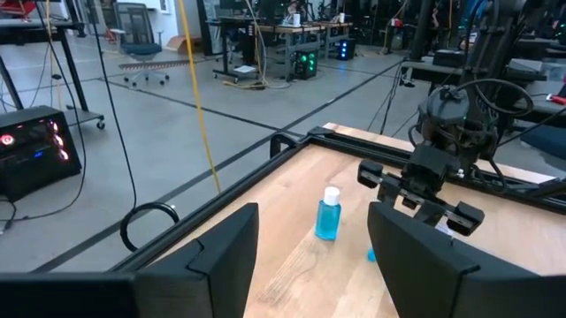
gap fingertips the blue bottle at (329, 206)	33.6 centimeters
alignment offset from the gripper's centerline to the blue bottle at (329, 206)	right: 5.6 centimeters, down: 15.8 centimeters
